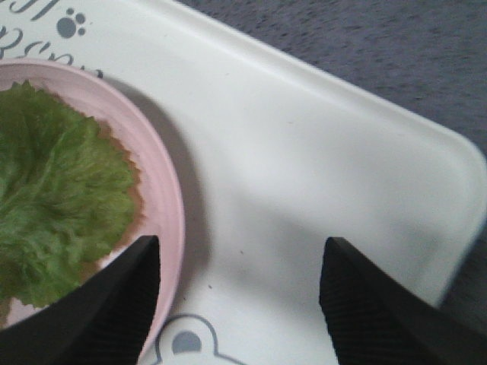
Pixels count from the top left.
Sighting down the gripper, is the tray at pixel x=291, y=159 within 1.6 centimetres of that line?
(a) No
(b) Yes

a

I'm aiming for the pink plate at pixel x=88, y=94: left or right from here?
(a) left
(b) right

a

Give me the fingertip distance to the lettuce at pixel x=66, y=203.
(a) 14.1 centimetres
(b) 27.7 centimetres

a

Still short of the tray at pixel x=291, y=159 after the jaws advance 20 centimetres straight ahead?
(a) No
(b) Yes

a

After a 17 centimetres push forward along its pointing axis, is the end effector still shy of the pink plate at pixel x=88, y=94?
(a) No
(b) Yes

a

